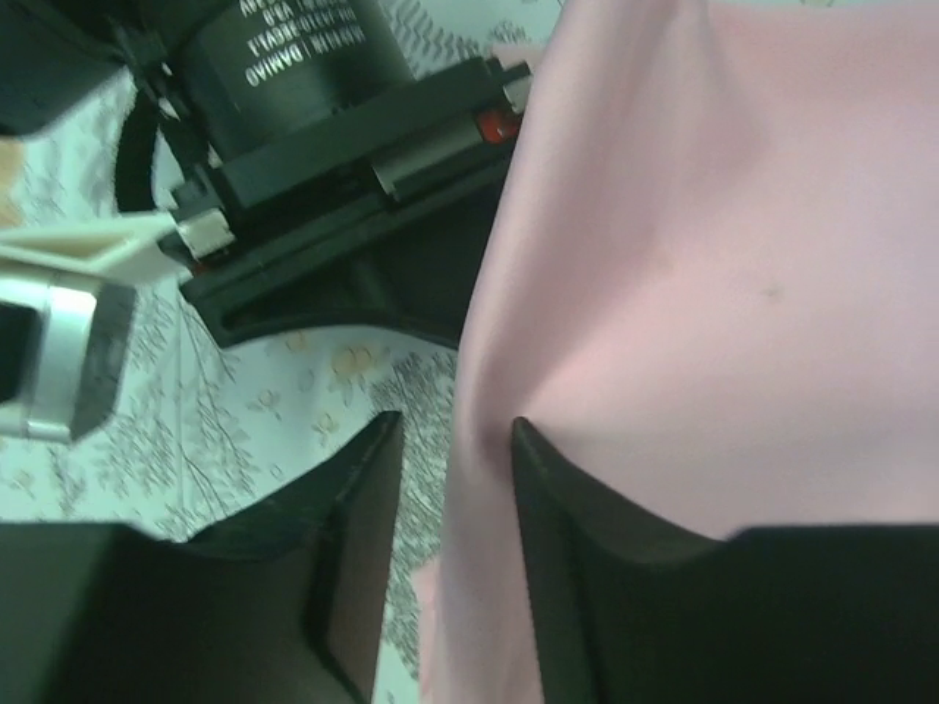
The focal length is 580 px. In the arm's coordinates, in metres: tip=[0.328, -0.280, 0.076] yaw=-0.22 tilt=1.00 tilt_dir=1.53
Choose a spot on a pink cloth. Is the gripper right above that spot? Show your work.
Pink cloth: at (706, 307)
Spot straight below the gripper: (467, 425)
Offset right in the picture ≈ 0.068 m
Offset up in the picture ≈ 0.036 m
Picture right, in the arm's axes = (cos(yaw), sin(yaw)) = (cos(-0.22), sin(-0.22)) = (0.976, -0.218)
Picture up, in the arm's axes = (-sin(yaw), cos(yaw)) = (0.218, 0.976)
Move = offset right × picture right + offset up × picture up = 0.068 × (0.976, -0.218) + 0.036 × (0.218, 0.976) = (0.074, 0.020) m
New position = tip + move = (0.328, -0.280) + (0.074, 0.020) = (0.402, -0.260) m
Distance to move = √(0.074² + 0.020²) = 0.077 m
Lined up (within 0.02 m)? 0.077 ≥ 0.02, so no
